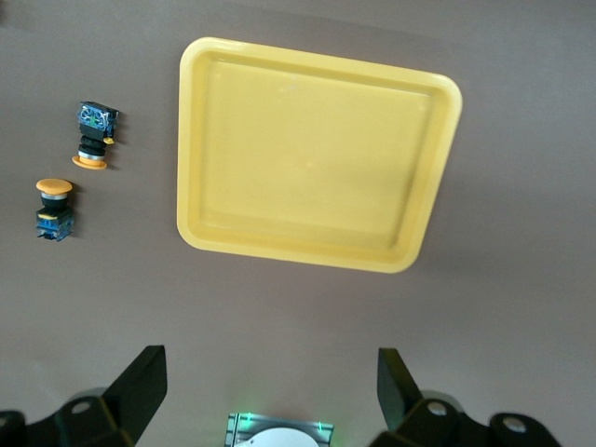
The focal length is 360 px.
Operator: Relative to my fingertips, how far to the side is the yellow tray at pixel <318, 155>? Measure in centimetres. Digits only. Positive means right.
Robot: +4
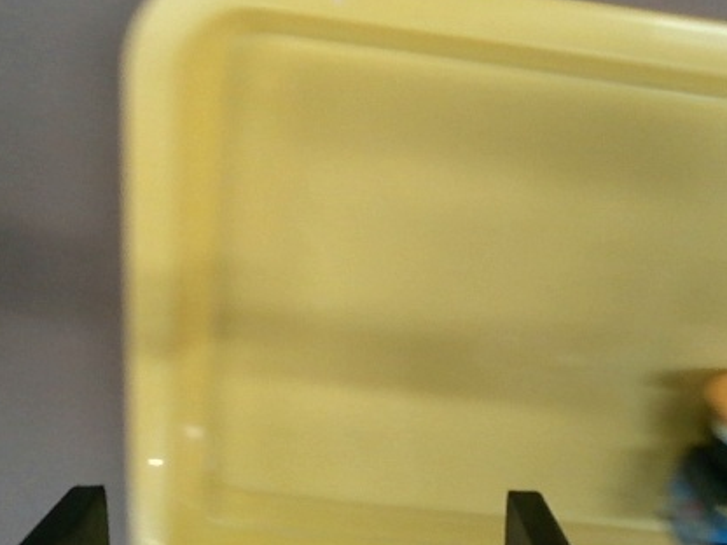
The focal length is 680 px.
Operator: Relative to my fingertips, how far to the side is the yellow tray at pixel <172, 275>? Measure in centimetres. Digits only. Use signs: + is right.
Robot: -5
